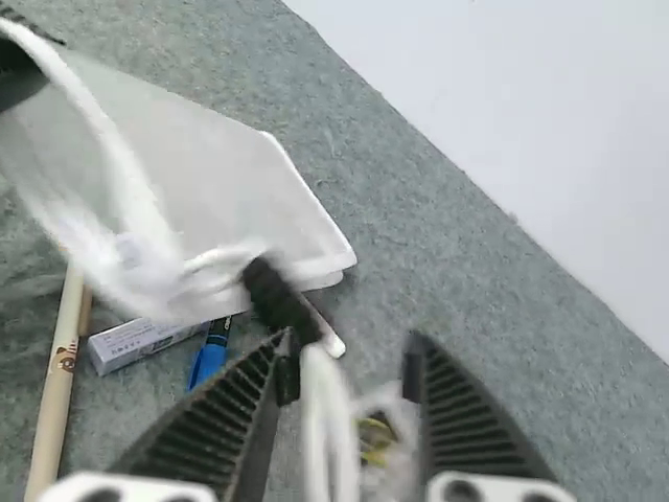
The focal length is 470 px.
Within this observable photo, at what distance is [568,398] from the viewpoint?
1.213 feet

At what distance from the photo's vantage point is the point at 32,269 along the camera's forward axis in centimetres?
24.9

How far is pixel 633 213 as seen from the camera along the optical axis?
43.7cm

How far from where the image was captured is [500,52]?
1.448 feet

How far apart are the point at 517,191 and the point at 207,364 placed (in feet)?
1.198

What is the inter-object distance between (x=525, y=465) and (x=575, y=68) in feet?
1.381

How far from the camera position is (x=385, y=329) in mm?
325

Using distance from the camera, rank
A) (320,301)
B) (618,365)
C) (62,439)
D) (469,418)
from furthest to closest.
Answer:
(618,365)
(320,301)
(62,439)
(469,418)

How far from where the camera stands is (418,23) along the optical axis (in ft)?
1.552

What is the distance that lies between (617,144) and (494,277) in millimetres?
160

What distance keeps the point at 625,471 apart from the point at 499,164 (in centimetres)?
29.3

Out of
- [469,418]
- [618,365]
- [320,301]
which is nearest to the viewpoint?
[469,418]

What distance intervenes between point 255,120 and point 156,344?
214 mm

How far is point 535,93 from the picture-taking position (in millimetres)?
439

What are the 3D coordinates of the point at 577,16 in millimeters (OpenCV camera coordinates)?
(194, -196, 393)

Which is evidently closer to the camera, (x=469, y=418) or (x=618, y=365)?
(x=469, y=418)

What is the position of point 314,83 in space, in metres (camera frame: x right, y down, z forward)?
(-0.030, -0.165, 0.464)

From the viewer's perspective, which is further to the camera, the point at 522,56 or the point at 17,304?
the point at 522,56

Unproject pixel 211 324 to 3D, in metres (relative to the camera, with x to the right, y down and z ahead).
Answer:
(-0.077, 0.043, 0.274)

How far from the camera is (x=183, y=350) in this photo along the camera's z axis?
26.2 centimetres

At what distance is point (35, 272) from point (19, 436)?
3.30 inches

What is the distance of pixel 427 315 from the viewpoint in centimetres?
35.2

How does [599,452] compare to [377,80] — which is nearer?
[599,452]
